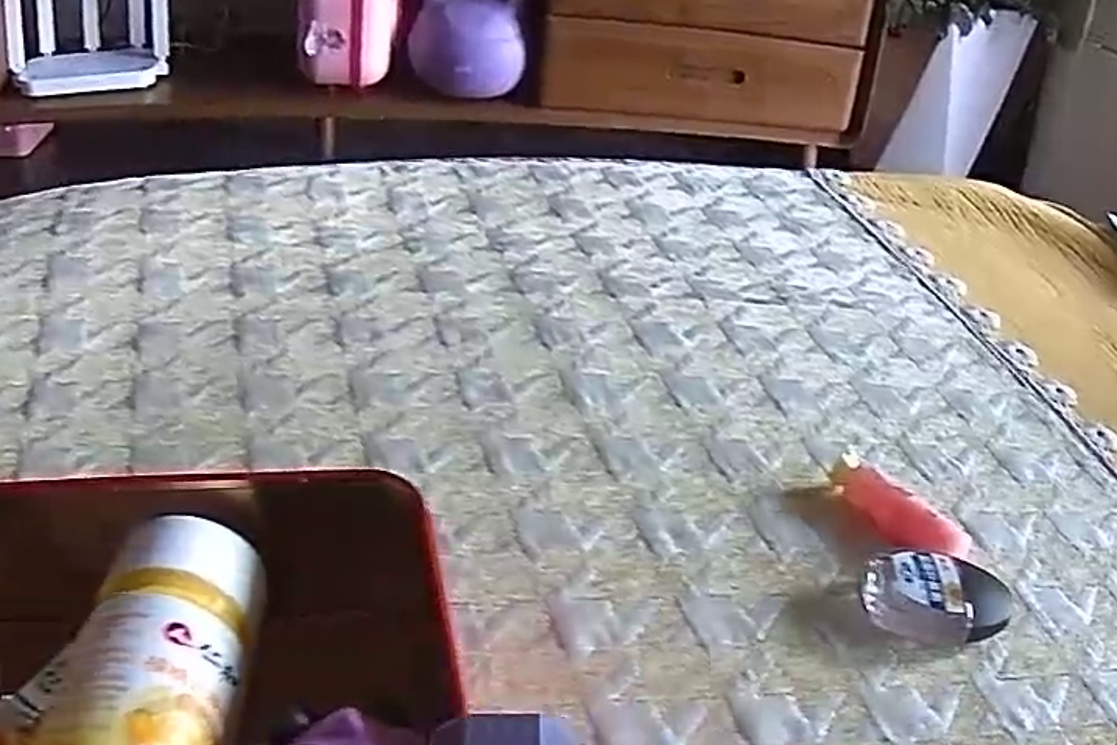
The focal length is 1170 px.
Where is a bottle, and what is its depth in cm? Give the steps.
Position in the image: (142, 709)
Opposite edges: (56, 695), (223, 737)
Apparent span = sqrt((223 - 56)^2 + (737 - 695)^2) = 172 px
Actual span ≈ 4.0 cm
Distance = focal length * actual span / apparent span = 1170 * 4.0 / 172 = 27.2 cm
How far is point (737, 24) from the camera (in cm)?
157.9
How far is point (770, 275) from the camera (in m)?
0.568
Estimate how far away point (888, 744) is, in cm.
33.2
